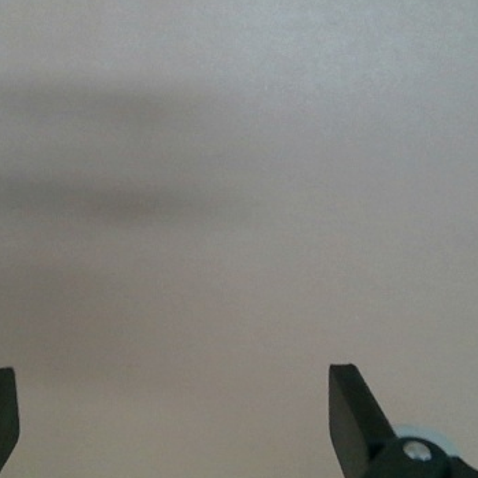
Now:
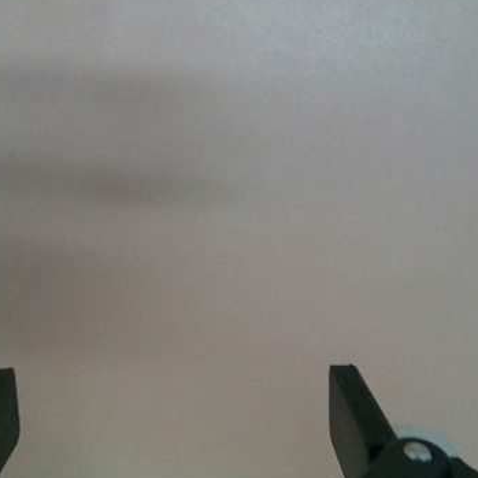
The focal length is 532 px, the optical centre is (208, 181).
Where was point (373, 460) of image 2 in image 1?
on the gripper
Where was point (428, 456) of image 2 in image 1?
on the gripper
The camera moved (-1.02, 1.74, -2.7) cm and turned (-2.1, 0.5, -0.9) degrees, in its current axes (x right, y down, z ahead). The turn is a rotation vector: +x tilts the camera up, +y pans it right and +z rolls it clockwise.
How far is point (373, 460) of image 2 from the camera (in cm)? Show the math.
In image 1: it moves with the camera, so can't triangulate
Depth ≈ 11.1 cm
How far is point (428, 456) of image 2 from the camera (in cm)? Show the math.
In image 1: it moves with the camera, so can't triangulate
Depth ≈ 10.1 cm
